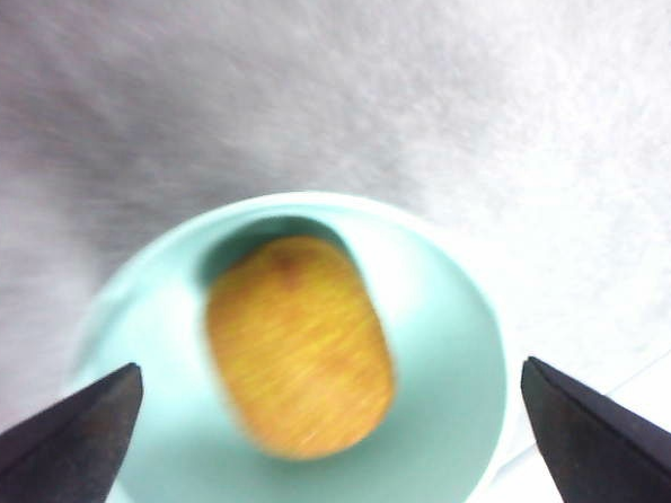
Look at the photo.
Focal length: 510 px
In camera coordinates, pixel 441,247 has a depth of one hundred ninety-three millimetres.
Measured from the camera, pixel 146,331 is one hundred eighty-eight millimetres away.
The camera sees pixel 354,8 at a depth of one hundred sixty-eight millimetres.
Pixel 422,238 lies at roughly one hundred ninety-one millimetres from the camera.
